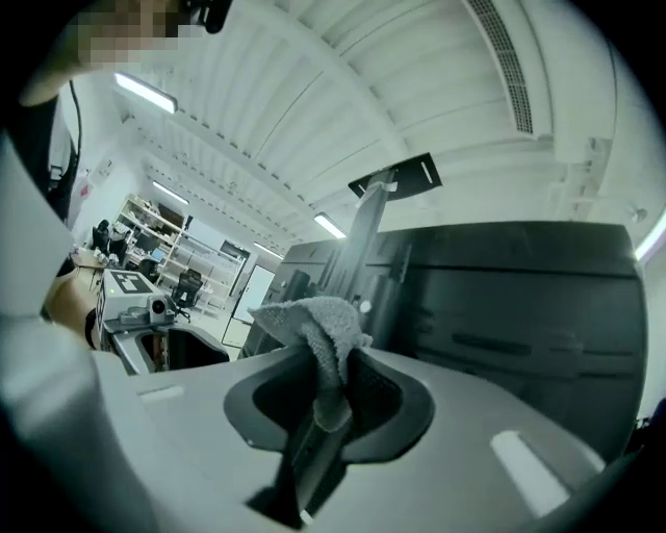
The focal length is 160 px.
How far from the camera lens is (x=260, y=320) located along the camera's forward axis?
9.9cm

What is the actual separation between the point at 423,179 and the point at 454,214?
5.571 feet

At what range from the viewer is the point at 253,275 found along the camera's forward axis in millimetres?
2206

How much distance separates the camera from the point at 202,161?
6.688 feet

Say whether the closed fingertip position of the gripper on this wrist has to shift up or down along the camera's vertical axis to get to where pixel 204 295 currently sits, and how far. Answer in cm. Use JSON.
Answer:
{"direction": "down", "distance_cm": 75.6}

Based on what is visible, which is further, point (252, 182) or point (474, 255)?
point (252, 182)

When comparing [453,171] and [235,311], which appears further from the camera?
[235,311]

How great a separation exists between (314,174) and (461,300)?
2.07m

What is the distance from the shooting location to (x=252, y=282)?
86.35 inches

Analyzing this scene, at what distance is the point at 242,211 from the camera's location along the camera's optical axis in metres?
3.14

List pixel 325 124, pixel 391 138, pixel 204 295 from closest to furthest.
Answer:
pixel 391 138 < pixel 325 124 < pixel 204 295

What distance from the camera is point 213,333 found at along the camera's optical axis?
2780mm

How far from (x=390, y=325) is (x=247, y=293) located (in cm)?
242.1

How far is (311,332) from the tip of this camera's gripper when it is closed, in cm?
2.0

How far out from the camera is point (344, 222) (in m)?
2.61

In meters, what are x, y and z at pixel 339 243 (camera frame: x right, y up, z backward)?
(0.021, 0.077, -0.541)

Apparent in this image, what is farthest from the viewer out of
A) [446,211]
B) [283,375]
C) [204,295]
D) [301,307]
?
[204,295]

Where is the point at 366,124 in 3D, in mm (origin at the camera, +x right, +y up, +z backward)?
(282, 1202, -1060)

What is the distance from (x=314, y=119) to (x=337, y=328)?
1749mm

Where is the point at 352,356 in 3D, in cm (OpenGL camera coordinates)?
(1.1, -5.7, -8.9)

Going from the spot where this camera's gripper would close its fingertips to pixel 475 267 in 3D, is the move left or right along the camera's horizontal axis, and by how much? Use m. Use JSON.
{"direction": "right", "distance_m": 0.248}

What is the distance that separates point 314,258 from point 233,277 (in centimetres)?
471.9

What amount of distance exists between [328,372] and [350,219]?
253.1 cm

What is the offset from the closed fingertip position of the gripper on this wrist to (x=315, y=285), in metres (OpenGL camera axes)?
(-0.034, 0.006, -0.247)

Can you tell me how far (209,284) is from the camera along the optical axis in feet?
12.04

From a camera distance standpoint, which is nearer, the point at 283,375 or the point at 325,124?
the point at 283,375

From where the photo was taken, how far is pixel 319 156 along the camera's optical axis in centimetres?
154.4
